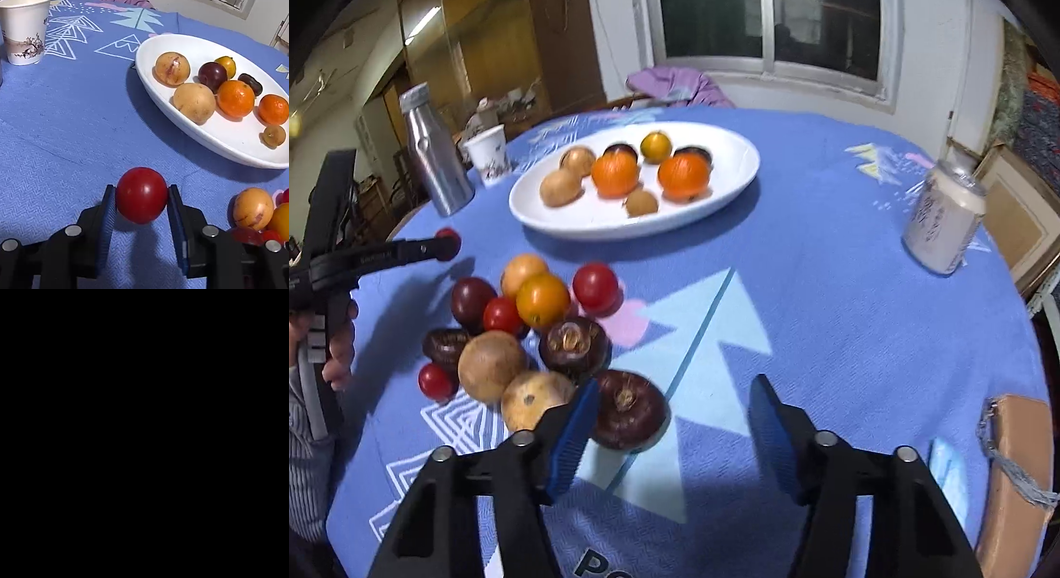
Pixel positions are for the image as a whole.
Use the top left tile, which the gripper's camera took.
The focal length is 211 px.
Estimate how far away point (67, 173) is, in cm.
16.0
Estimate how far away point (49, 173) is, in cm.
15.5
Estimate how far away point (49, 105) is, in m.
0.200
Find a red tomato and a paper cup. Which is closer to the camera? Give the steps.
Red tomato: pixel (142, 195), depth ≈ 11.1 cm
Paper cup: pixel (24, 27), depth ≈ 19.1 cm
Comparison: 11.1 < 19.1
Closer: red tomato
